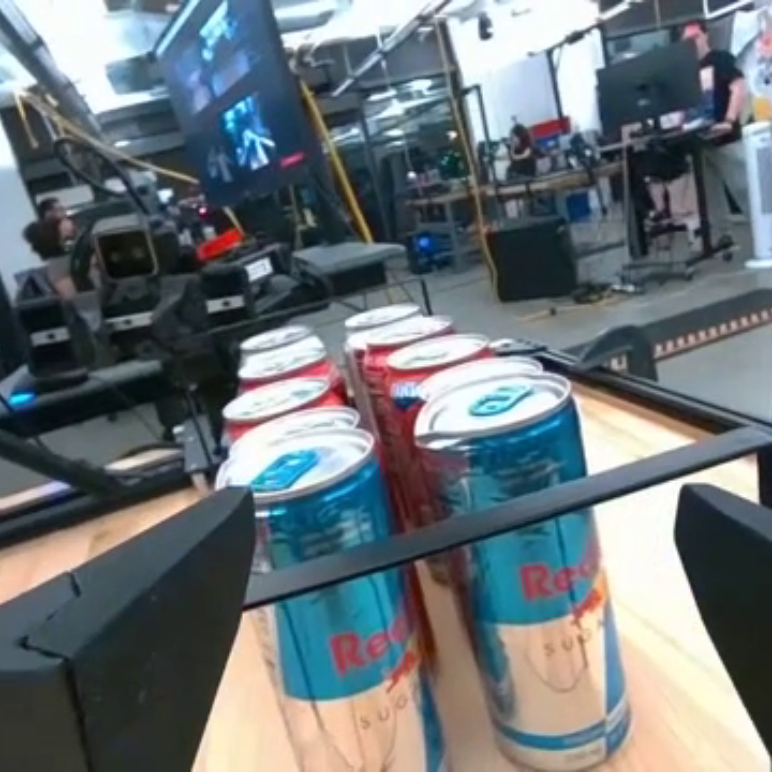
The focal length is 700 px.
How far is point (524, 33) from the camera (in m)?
5.248
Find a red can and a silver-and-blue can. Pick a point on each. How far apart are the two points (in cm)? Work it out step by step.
Red can: pixel (281, 397), depth ≈ 33.9 cm
Silver-and-blue can: pixel (496, 429), depth ≈ 21.5 cm
Difference in the image plane ≈ 8.9 cm
Depth difference = 33.9 - 21.5 = 12.4 cm
Distance = √(difference in the image plane² + depth difference²) = √(8.9² + 12.4²) = 15.3 cm
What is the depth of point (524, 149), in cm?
516.3
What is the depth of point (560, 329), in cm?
394.9
